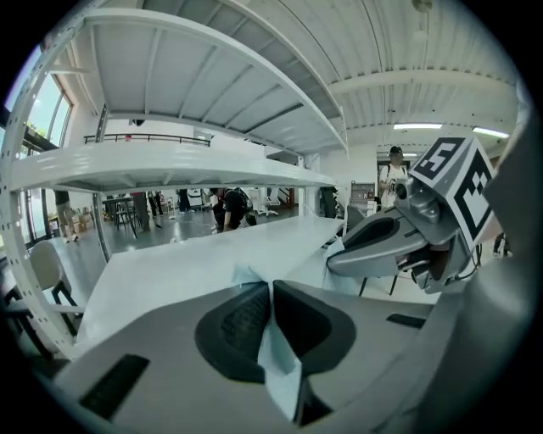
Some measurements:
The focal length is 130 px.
the surface at (357,164) ↔ the surface at (289,194) distance = 288.6 cm
distance from camera to the surface at (357,164) = 410.1 cm
closer to viewer the surface at (240,248) vs the surface at (295,150) = the surface at (240,248)
distance between the surface at (240,248) and the surface at (295,150) = 129.1 cm
the surface at (289,194) camera distance = 507.7 cm
depth at the surface at (316,123) = 73.7 cm
far object the surface at (309,270) vs the surface at (388,225) = the surface at (309,270)
